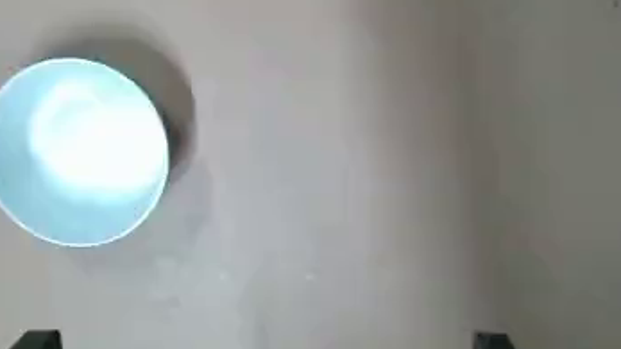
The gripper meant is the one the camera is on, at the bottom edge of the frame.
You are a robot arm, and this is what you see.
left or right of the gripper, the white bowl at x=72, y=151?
Left
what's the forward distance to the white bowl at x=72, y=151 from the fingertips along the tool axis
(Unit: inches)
Roughly 12.3 inches
